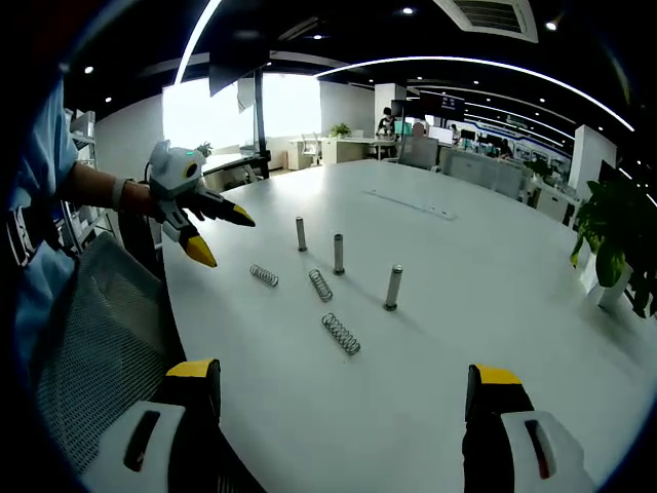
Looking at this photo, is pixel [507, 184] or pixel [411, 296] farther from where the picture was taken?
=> Pixel [507, 184].
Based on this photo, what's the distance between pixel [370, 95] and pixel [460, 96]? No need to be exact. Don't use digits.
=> Two thousand four hundred ten millimetres.
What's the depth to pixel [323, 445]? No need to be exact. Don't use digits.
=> One hundred twenty-eight millimetres.
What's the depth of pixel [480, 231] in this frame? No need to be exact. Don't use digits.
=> Four hundred thirty-three millimetres.
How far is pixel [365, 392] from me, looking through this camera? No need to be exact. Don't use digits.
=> One hundred seventy millimetres.
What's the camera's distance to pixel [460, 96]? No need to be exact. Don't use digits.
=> Three thousand six hundred fifty-seven millimetres.
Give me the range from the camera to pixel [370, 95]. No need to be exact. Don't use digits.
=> Four thousand four hundred seventy-eight millimetres.
